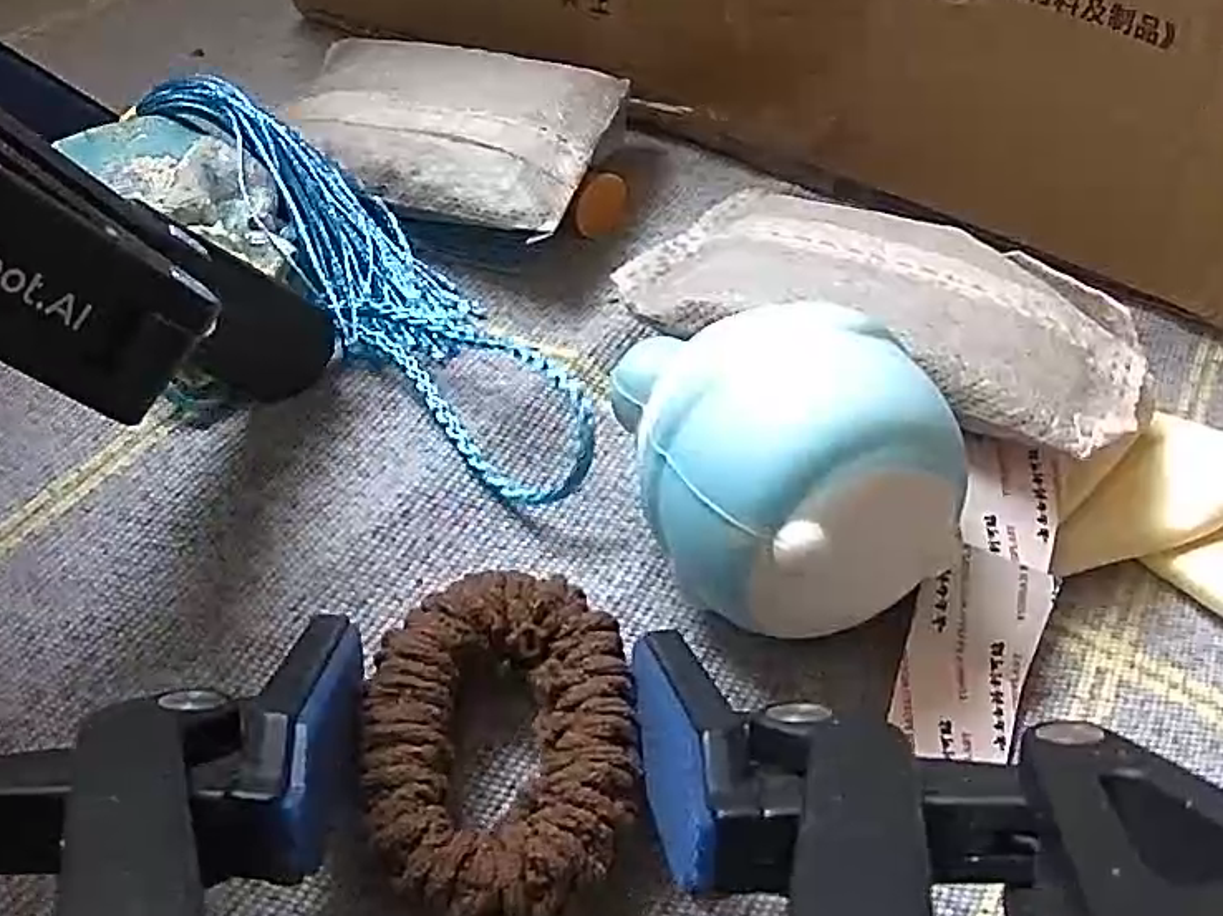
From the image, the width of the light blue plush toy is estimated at 1.8 inches.
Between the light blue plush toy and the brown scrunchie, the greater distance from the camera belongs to the light blue plush toy.
